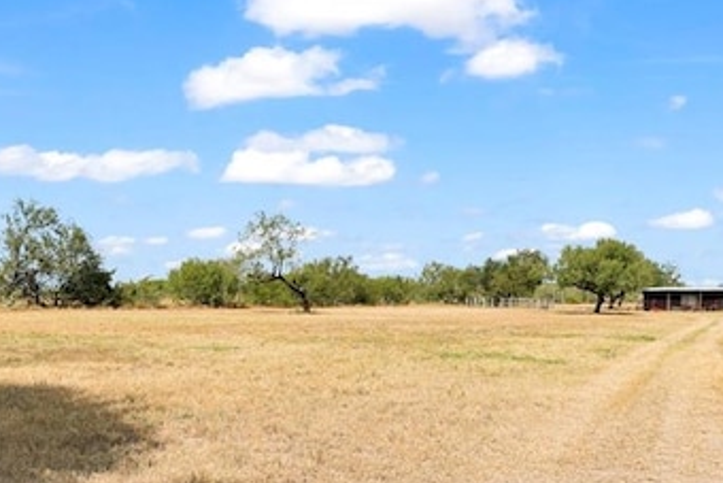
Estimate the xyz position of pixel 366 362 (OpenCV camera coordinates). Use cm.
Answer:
(14, 385, 2362)

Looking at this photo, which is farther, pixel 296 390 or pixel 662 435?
pixel 296 390

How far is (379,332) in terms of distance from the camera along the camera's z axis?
41.1m

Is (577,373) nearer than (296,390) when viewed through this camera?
No

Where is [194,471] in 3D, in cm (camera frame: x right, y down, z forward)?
(-208, 287, 910)

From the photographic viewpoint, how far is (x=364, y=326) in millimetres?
48696

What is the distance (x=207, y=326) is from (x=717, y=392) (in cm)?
3253

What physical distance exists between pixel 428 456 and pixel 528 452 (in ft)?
5.38

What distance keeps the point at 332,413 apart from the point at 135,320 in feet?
138

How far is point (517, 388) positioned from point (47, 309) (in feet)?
217

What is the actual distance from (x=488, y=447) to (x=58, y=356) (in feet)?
53.2

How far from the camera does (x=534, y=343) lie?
34.1m

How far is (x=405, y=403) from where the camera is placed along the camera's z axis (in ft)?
50.2

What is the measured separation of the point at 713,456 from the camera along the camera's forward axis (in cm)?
1143

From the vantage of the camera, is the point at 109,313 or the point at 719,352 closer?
the point at 719,352

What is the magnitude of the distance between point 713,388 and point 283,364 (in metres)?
11.4

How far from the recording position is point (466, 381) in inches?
751

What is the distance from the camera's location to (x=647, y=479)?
9869mm

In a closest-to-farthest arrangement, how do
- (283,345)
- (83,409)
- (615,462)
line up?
(615,462) < (83,409) < (283,345)

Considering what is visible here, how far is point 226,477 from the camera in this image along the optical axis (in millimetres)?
8838

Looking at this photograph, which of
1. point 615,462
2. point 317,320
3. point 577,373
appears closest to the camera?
point 615,462

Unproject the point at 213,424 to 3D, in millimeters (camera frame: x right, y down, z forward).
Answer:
(-2470, 3060, 12262)

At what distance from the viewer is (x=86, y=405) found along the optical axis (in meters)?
13.4
